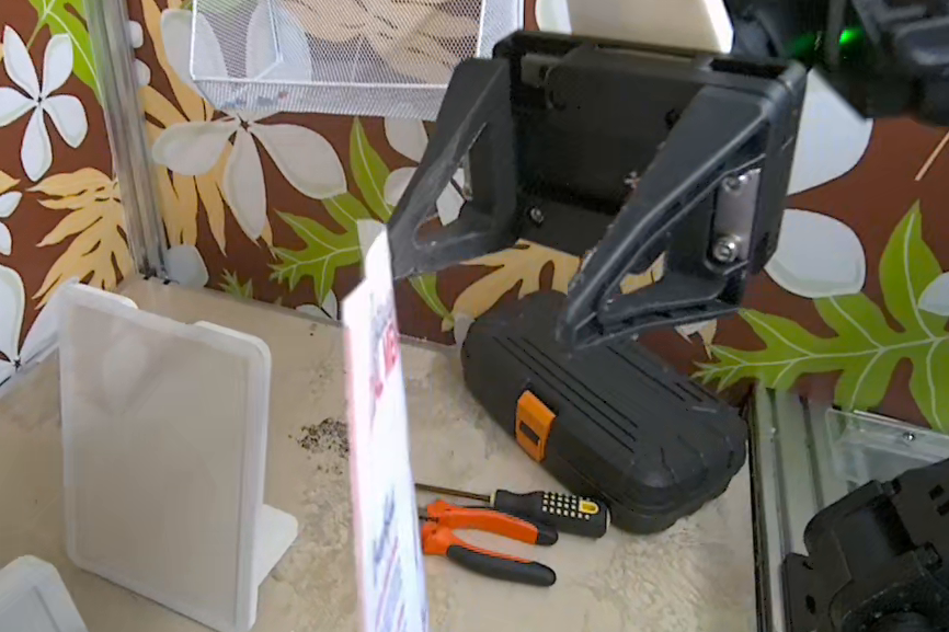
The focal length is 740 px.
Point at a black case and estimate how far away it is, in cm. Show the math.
Pixel: (641, 446)
Edge pixels: (477, 319), (714, 496)
Size in pixels = √((714 - 477)² + (496 - 319)²) = 296 px
Physical size ≈ 25.4 cm
Depth = focal length × physical size / size in pixels = 740 × 25.4 / 296 = 63.5 cm
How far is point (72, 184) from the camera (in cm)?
84.3
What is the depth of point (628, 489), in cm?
59.0
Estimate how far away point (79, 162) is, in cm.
84.5
